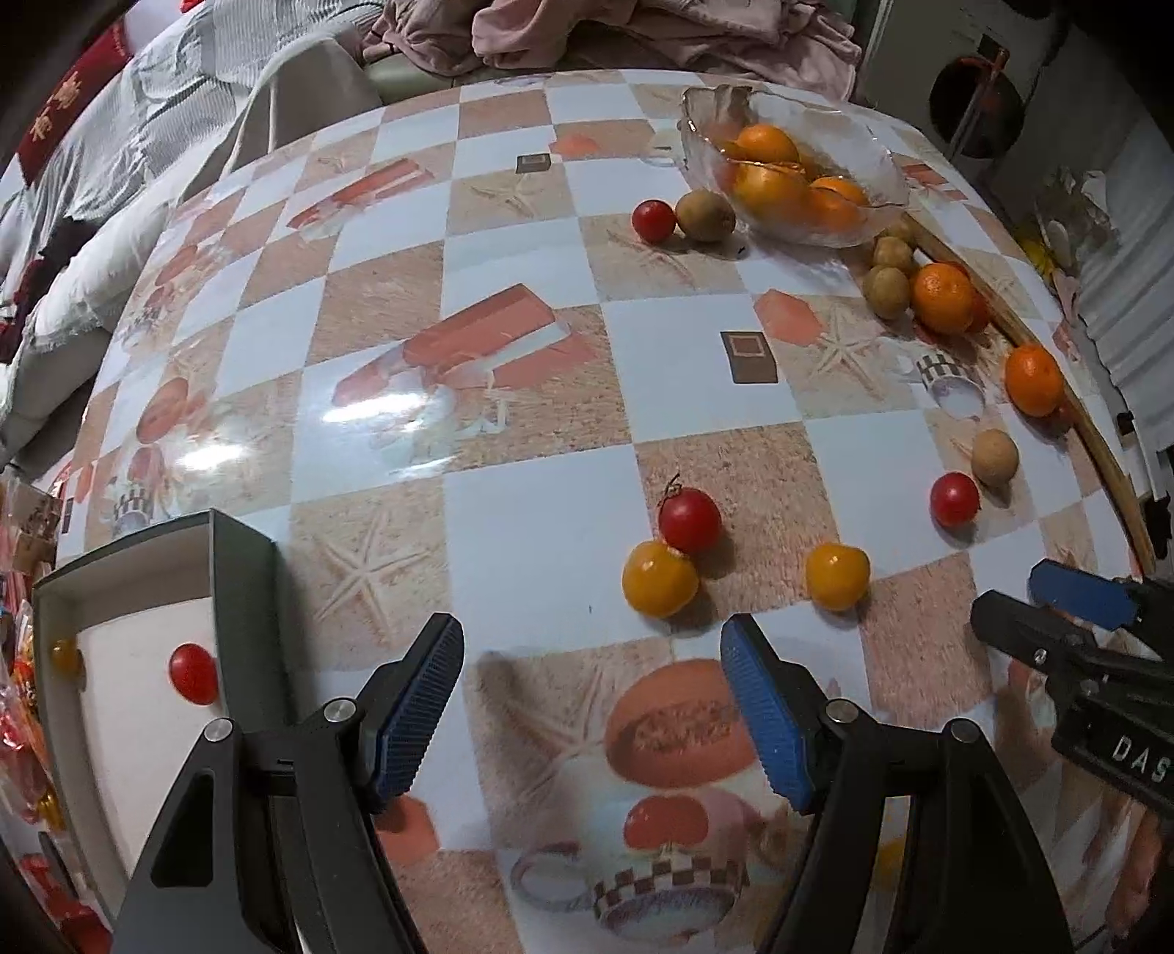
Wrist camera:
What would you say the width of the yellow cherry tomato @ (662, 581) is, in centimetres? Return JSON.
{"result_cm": 2.1}

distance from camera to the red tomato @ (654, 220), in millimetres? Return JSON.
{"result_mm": 172}

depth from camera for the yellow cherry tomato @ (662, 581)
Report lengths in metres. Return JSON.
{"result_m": 0.121}

